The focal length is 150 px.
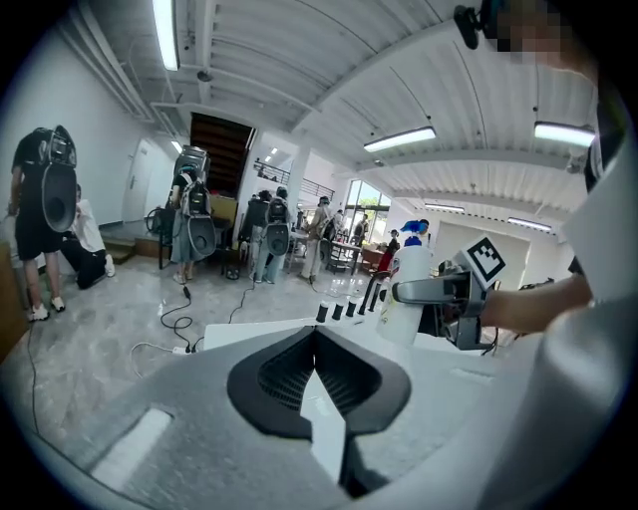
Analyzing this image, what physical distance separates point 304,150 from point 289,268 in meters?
2.495

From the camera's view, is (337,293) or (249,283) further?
(337,293)

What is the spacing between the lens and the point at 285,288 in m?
2.299

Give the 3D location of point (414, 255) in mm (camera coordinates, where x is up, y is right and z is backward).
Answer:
(-3, 131, -183)

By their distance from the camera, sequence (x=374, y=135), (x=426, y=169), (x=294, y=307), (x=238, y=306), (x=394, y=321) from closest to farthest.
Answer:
(x=394, y=321) → (x=238, y=306) → (x=294, y=307) → (x=374, y=135) → (x=426, y=169)

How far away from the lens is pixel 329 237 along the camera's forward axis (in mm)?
2827

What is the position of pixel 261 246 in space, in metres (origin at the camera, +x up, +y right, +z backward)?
(0.101, -0.804, -2.113)

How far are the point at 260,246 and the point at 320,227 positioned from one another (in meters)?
1.104

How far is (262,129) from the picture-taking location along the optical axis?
2.344 m

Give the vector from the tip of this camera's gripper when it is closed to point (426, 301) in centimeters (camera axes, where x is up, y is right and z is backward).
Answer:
(-0.1, 11.5, -3.4)

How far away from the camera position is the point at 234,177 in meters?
3.483

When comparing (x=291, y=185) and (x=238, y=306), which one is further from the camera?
(x=291, y=185)

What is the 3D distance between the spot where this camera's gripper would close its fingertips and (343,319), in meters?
0.739

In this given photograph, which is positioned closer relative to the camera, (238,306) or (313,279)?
(238,306)

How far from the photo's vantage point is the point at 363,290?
307.2 centimetres

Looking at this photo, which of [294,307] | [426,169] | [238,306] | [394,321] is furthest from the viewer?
[426,169]

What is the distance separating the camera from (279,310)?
66.53 inches

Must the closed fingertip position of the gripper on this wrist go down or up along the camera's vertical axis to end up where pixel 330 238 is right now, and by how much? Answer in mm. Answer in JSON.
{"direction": "up", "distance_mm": 337}

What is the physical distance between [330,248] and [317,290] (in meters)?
0.851

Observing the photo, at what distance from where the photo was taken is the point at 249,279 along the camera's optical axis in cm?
226.4

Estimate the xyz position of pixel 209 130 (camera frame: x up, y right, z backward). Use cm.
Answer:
(257.3, -224.4, -222.6)

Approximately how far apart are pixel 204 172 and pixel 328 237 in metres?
2.696

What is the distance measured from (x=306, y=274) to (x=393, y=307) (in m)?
2.782

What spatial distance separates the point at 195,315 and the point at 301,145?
3.341m

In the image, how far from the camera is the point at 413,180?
3.492 metres

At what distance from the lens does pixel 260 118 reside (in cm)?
210.0

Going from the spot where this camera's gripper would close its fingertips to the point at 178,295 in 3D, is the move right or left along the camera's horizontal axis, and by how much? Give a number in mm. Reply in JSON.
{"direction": "left", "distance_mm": 1539}
